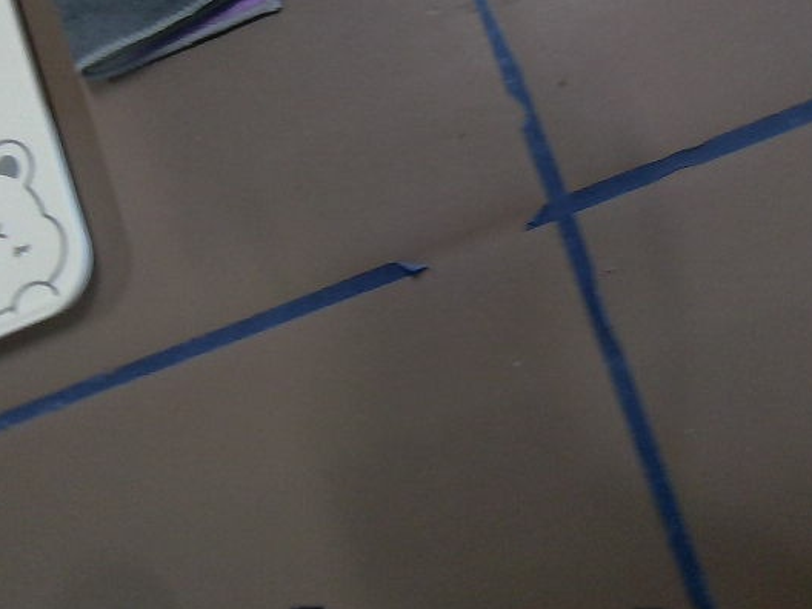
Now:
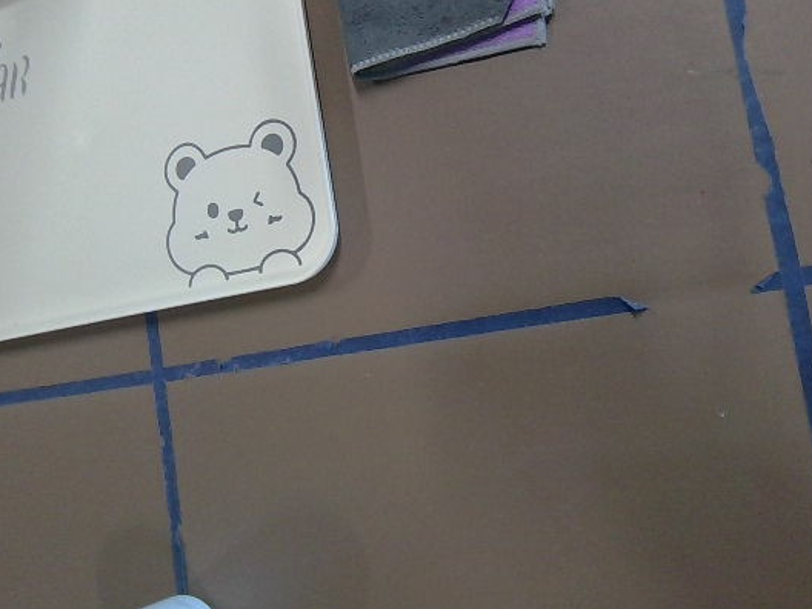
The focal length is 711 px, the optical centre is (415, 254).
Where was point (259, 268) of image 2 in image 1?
[12, 308]
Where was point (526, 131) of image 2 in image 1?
[274, 104]
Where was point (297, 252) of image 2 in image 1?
[52, 282]
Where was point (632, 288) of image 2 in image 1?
[408, 250]
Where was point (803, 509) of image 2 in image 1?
[616, 447]
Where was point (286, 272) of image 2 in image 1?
[43, 306]
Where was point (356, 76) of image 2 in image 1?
[85, 75]
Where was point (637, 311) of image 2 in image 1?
[416, 273]
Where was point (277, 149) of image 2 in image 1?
[13, 172]
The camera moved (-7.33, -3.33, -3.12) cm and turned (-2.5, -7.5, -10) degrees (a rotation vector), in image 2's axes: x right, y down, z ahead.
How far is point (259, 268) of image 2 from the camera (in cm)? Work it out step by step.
Same point in image 1: (12, 308)
Lens distortion: small
Corrected for the turn = (12, 308) rotated by (2.5, 7.5, 10) degrees = (126, 216)
Shift in x = 126 - 259 = -133 px
Pixels from centre = 126 - 415 = -289 px
Depth = (focal length × move right - pixels from centre × move ahead) / shift = (711 × (-7.33) - (-289) × (-3.12)) / (-133) = (-5211.63 - 901.68) / (-133) = -6113.31 / (-133) = 46.0 cm
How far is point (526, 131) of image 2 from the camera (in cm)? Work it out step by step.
Same point in image 1: (274, 104)
Lens distortion: small
Corrected for the turn = (274, 104) rotated by (2.5, 7.5, 10) degrees = (398, 60)
Shift in x = 398 - 526 = -128 px
Pixels from centre = 398 - 415 = -17 px
Depth = (focal length × move right - pixels from centre × move ahead) / shift = (711 × (-7.33) - (-17) × (-3.12)) / (-128) = (-5211.63 - 53.04) / (-128) = -5264.67 / (-128) = 41.1 cm
